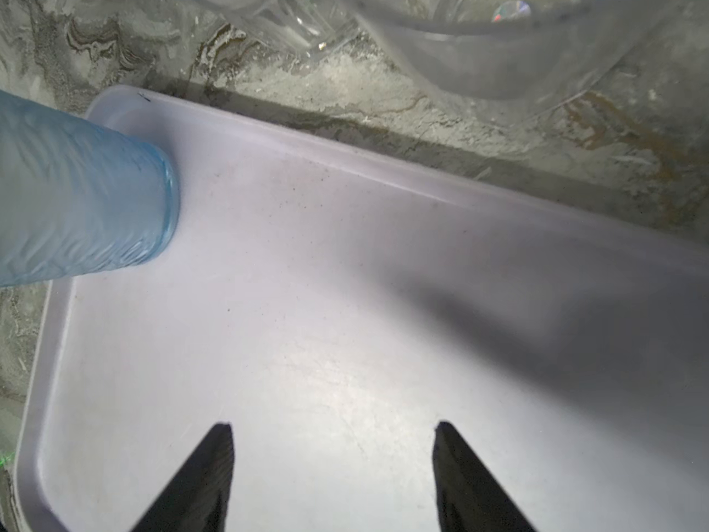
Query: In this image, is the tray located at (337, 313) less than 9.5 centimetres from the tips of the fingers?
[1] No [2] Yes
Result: [2] Yes
